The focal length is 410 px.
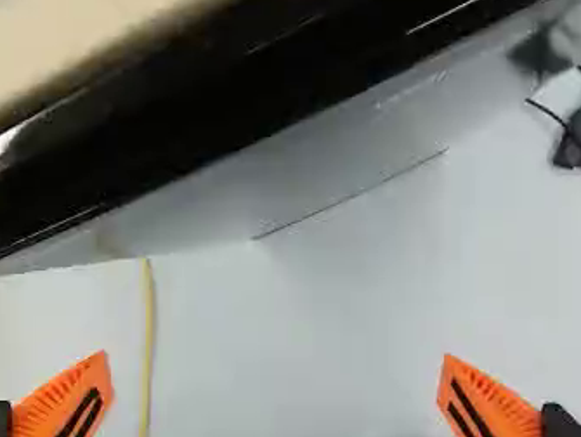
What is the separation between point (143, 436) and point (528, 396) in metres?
0.898

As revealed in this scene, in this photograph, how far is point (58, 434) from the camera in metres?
0.125

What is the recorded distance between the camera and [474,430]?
144mm

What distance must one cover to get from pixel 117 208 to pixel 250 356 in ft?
2.698

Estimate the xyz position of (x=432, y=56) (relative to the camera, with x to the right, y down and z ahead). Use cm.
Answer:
(5.1, -5.7, 16.1)

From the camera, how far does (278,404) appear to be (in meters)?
0.917

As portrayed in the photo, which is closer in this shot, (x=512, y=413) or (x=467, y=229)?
(x=512, y=413)

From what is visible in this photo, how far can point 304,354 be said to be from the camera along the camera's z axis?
0.915 meters

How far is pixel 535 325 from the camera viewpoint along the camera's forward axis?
0.900m

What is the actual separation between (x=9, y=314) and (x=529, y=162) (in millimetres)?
1241

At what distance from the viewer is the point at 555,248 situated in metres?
0.906

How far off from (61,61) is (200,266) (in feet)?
2.687

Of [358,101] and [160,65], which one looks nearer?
[160,65]

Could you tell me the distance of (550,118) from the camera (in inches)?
36.05

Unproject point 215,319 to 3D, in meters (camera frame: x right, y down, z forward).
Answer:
(-0.173, 0.236, 0.928)

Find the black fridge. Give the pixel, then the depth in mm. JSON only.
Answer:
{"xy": [103, 16], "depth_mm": 141}

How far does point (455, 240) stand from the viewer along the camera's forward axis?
91.7 cm
